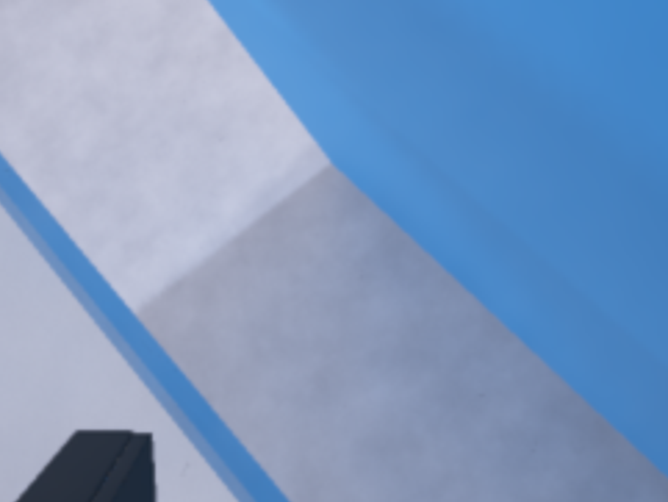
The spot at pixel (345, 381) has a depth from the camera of 118 centimetres.
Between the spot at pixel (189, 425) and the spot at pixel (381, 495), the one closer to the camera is the spot at pixel (189, 425).
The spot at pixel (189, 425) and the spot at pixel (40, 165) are 128 centimetres apart.
